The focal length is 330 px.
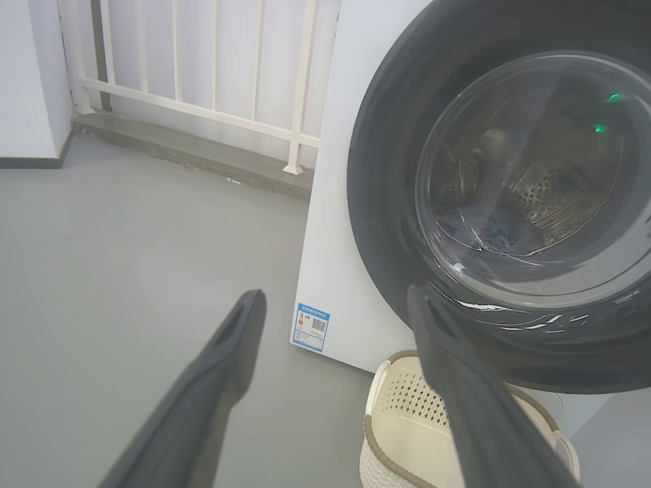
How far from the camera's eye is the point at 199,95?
1446 mm

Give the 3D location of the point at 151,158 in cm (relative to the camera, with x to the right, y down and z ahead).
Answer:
(-80.5, -39.8, 159.3)

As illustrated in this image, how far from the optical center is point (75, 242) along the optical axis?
0.939m

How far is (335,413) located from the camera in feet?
1.935

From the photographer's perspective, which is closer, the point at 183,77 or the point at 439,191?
the point at 439,191

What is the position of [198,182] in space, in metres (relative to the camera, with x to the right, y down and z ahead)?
(-0.524, -0.253, 1.416)

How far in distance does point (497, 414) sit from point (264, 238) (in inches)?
42.33

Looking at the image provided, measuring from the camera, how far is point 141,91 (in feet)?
4.946

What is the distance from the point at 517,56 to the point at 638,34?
11.5cm

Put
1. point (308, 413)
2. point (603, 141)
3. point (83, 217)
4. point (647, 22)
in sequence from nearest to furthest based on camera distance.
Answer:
point (647, 22) → point (603, 141) → point (308, 413) → point (83, 217)

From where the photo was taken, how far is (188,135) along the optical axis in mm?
1635

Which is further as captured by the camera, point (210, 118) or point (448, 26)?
point (210, 118)

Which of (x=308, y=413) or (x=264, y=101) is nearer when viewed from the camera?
(x=308, y=413)

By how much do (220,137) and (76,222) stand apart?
741 mm

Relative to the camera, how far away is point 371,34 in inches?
16.45

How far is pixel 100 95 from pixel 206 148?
2.128 feet

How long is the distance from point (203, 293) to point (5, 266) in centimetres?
48.3

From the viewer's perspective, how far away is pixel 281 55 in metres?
1.263

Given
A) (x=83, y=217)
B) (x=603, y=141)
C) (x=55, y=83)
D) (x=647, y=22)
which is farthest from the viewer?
(x=55, y=83)

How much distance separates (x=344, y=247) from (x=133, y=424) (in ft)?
1.459

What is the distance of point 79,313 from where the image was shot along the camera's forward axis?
2.358ft

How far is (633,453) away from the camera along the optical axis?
0.589 metres

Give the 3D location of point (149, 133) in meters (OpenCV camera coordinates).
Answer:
(-0.812, -0.514, 1.591)
